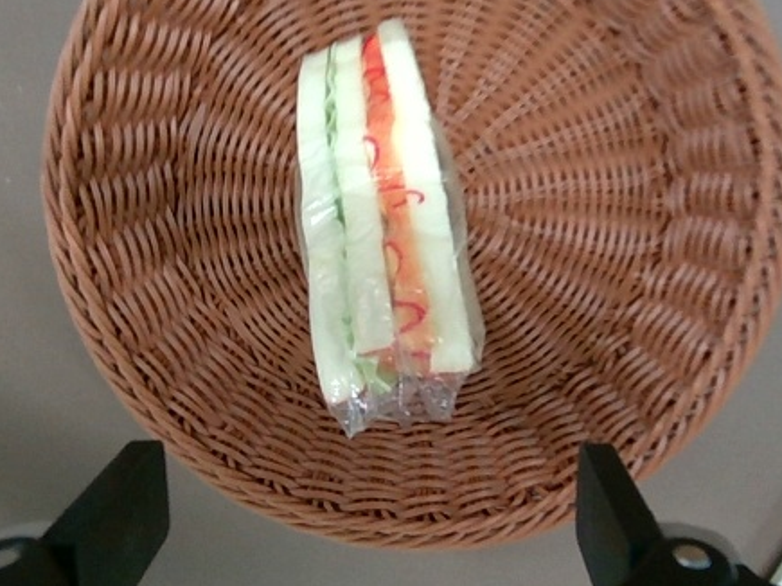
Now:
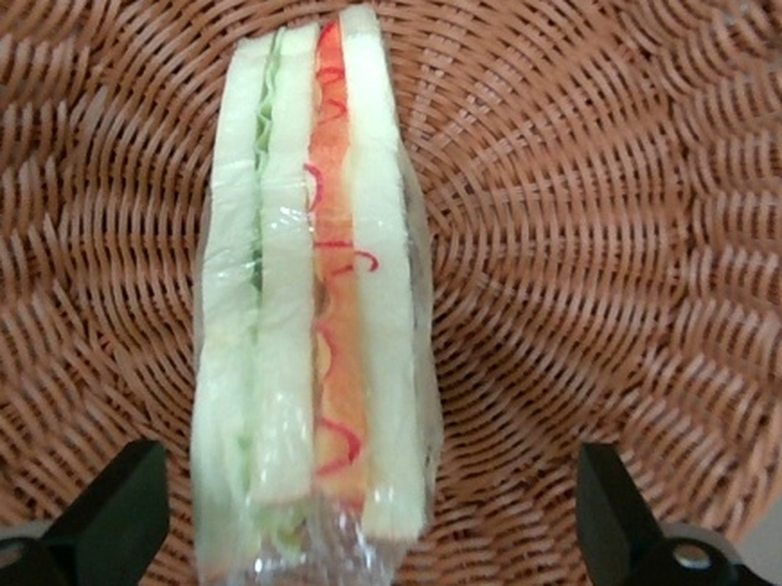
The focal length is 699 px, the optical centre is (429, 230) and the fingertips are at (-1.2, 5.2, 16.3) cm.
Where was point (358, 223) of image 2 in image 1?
[407, 172]
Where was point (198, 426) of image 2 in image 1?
[314, 315]
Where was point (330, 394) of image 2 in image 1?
[400, 283]
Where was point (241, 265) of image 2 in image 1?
[328, 208]
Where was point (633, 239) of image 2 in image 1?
[621, 178]
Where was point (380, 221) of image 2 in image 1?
[423, 169]
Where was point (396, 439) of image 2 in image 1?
[448, 306]
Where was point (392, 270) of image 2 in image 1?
[435, 200]
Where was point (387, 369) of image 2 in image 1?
[438, 262]
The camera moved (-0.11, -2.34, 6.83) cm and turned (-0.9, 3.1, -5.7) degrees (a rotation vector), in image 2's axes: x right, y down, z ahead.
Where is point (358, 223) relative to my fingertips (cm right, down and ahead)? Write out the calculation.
Match in image 1: (407, 172)
Lens distortion: small
Without the rotation = (407, 172) rotated by (0.9, -3.1, 5.7) degrees = (375, 157)
Shift in y = 157 − 223 = -66 px
Pixels from centre = 157 − 230 = -73 px
Depth = (focal length × move down − pixels from centre × move ahead) ÷ shift = (699 × (-2.34) − (-73) × 6.83) ÷ (-66) = (-1635.66 − (-498.59)) ÷ (-66) = -1137.07 ÷ (-66) = 17.2 cm
Right of the camera = (x − centre x) × depth ÷ focal length = (358 − 429) × 17.2 ÷ 699 = -1.7 cm
Down from the camera = (y − centre y) × depth ÷ focal length = (223 − 230) × 17.2 ÷ 699 = -0.2 cm
Offset = (right, down, depth) − fingertips = (-1.7, -0.2, 17.2) − (-1.2, 5.2, 16.3) = (-0.5, -5.4, 0.9) cm
If I closed now, would that point be between the fingertips? no
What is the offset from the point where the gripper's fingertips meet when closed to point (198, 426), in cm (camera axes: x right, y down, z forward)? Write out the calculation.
Match in image 1: (314, 315)
Lens distortion: small
Without the rotation = (314, 315) rotated by (0.9, -3.1, 5.7) degrees = (268, 291)
Shift in y = 291 − 426 = -135 px
Pixels from centre = 291 − 230 = 61 px
Depth = (focal length × move down − pixels from centre × move ahead) ÷ shift = (699 × (-2.34) − 61 × 6.83) ÷ (-135) = (-1635.66 − 416.63) ÷ (-135) = -2052.29 ÷ (-135) = 15.2 cm
Right of the camera = (x − centre x) × depth ÷ focal length = (198 − 429) × 15.2 ÷ 699 = -5.0 cm
Down from the camera = (y − centre y) × depth ÷ focal length = (426 − 230) × 15.2 ÷ 699 = 4.3 cm
Offset = (right, down, depth) − fingertips = (-5.0, 4.3, 15.2) − (-1.2, 5.2, 16.3) = (-3.8, -0.9, -1.1) cm
If I closed now, would that point be between the fingertips? maybe
